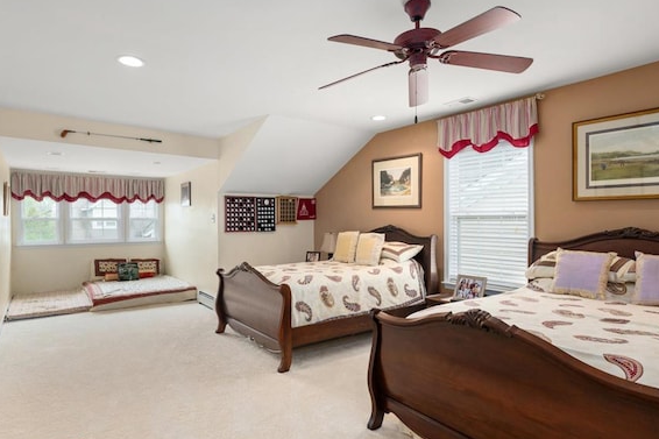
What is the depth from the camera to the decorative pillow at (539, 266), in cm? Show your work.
Edges: (525, 271), (554, 271)
Actual size across the view ≈ 24.6 cm
Apparent size = 554 - 525 = 29 px
Focal length ≈ 380 px
Distance from the camera = focal length * actual size / apparent size = 380 * 24.6 / 29 = 322.3 cm
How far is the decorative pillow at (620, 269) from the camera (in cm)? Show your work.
Edges: (621, 256), (621, 283)
Actual size across the view ≈ 19.7 cm
Apparent size = 283 - 256 = 27 px
Distance from the camera = focal length * actual size / apparent size = 380 * 19.7 / 27 = 277.3 cm
